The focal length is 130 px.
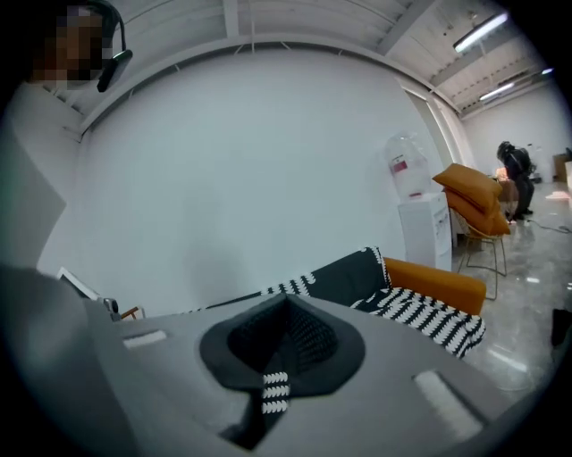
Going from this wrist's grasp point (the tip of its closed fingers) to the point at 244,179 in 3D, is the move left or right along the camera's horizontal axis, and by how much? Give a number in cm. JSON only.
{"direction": "left", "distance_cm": 23.4}

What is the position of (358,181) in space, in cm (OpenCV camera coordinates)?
(47.0, -32.1, 80.7)

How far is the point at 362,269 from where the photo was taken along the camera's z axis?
28.28 inches

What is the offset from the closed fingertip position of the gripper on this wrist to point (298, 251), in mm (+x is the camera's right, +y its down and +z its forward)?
(65, 66, 645)

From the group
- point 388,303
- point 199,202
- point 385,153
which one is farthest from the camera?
point 385,153

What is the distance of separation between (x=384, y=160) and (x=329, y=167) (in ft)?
1.70

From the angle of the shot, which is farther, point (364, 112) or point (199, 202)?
point (364, 112)

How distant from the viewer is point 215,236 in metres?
0.69

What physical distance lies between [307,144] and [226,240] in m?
0.75

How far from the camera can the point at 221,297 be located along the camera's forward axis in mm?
695

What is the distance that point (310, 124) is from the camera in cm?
75.9

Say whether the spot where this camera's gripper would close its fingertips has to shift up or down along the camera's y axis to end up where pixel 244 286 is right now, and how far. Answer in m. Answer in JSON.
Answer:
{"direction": "down", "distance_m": 0.269}

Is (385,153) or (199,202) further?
(385,153)

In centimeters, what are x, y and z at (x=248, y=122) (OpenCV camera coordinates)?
(-24.9, -67.8, 70.3)

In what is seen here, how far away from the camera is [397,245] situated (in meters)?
0.86

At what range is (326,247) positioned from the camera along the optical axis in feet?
2.54

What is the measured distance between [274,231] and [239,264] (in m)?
0.27

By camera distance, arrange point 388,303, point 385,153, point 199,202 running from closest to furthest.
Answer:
point 388,303, point 199,202, point 385,153

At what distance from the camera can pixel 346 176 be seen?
0.79 meters

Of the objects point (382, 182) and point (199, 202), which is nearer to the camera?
point (199, 202)

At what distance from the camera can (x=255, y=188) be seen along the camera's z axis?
718 millimetres

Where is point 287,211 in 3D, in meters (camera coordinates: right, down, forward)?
(-0.002, -0.101, 0.742)

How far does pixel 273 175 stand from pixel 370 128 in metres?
0.91

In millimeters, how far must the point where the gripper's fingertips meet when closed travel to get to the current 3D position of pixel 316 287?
649

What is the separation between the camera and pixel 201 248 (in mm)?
684

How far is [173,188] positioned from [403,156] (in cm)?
149.0

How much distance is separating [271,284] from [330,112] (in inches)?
48.53
